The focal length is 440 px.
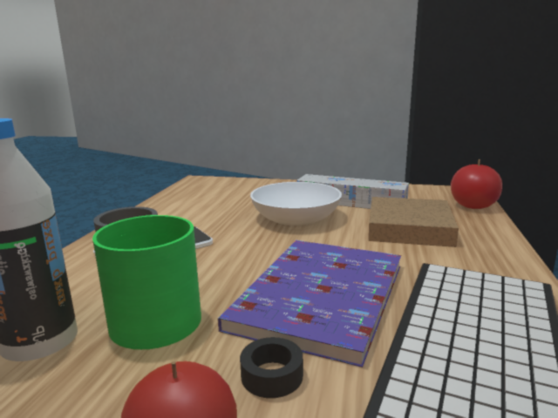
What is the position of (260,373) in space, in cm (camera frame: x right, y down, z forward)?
(-1.4, 12.3, 32.7)

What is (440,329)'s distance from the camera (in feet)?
1.240

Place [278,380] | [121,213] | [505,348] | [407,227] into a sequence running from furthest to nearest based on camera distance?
[121,213], [407,227], [505,348], [278,380]

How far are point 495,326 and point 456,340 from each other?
4.4cm

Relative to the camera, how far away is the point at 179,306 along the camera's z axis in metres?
0.389

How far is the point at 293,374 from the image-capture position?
329 mm

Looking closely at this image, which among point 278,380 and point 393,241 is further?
point 393,241

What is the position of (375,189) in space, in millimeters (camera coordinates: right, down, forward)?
(160, -33, 725)

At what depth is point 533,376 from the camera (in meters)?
0.324

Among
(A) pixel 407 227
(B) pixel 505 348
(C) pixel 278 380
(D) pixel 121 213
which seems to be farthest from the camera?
(D) pixel 121 213

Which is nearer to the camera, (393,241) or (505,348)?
(505,348)

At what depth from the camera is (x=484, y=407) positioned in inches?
11.54

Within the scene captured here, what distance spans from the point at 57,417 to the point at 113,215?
16.02 inches

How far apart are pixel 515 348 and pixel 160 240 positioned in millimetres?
335

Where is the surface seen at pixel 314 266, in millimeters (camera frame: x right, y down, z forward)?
(41, 66, 504)

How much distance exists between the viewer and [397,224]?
1.942ft

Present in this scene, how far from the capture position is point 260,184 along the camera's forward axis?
90.6cm

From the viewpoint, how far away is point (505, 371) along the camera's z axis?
32.9cm

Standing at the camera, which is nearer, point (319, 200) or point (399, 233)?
point (399, 233)

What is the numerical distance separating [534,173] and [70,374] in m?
1.747

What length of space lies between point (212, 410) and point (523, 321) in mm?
290

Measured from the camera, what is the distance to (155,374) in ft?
0.864

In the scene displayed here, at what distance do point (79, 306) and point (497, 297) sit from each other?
16.66 inches
